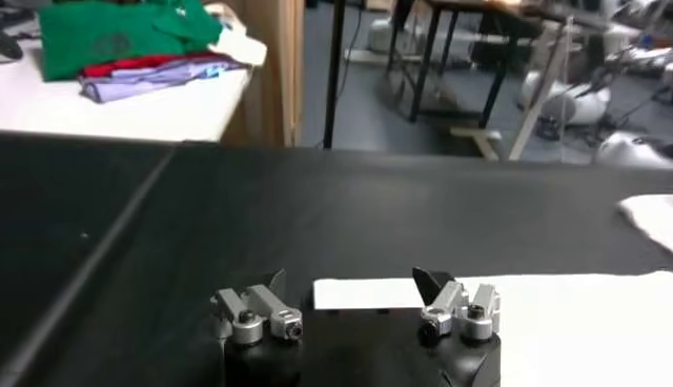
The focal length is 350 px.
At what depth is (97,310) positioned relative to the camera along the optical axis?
25.0cm

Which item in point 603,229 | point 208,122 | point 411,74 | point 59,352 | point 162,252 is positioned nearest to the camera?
point 59,352

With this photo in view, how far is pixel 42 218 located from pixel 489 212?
0.44 m

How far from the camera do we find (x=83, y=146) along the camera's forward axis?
40.8 cm

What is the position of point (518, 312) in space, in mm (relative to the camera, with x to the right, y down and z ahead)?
(146, 95, 275)

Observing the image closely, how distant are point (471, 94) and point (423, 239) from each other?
2904 mm

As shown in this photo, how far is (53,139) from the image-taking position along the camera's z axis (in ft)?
1.36

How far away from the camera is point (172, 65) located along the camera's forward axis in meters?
0.59

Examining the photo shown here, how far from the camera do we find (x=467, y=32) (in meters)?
3.61

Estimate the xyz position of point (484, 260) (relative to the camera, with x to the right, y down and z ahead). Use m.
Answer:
(0.136, 0.060, 0.318)

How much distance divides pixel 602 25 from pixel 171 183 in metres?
1.58

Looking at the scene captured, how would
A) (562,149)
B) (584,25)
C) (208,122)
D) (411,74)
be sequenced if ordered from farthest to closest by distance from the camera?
(411,74) → (562,149) → (584,25) → (208,122)

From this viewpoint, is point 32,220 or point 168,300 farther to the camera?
point 32,220

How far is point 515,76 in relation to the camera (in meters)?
3.33

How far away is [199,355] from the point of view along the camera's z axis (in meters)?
0.23

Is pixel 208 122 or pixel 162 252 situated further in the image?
pixel 208 122

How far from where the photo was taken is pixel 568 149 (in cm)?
222.7

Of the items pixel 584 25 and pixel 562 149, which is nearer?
pixel 584 25

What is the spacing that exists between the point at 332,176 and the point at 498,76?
2193mm

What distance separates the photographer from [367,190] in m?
0.39

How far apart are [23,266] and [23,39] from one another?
0.66 meters

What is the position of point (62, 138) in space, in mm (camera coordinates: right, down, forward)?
(-337, -69, 420)

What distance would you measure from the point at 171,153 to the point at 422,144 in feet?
6.20
